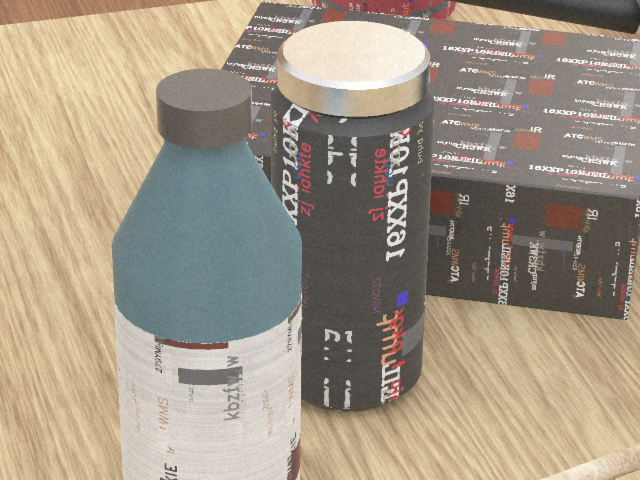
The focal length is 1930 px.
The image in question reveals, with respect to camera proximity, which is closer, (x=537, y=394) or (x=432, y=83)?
(x=537, y=394)

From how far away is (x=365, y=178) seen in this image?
71.1cm

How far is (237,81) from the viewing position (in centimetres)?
60.9

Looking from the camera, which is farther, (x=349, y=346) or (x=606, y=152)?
(x=606, y=152)

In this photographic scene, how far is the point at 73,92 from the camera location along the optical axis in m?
1.013

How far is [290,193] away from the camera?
72.5cm

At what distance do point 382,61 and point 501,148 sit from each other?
0.140 meters

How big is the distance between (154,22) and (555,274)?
35.5 centimetres

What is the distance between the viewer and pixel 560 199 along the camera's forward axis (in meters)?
0.808

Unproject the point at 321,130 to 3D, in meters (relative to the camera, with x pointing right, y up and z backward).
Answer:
(0.001, 0.040, -0.704)

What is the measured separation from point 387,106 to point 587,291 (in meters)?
0.171

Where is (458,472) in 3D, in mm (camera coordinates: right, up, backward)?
(53, -89, -739)

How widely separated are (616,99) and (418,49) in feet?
0.612

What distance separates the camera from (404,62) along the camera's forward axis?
0.709 m

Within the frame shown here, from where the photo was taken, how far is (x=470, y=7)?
1.113 meters

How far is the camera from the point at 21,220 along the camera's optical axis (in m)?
0.898

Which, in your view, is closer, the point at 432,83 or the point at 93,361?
the point at 93,361
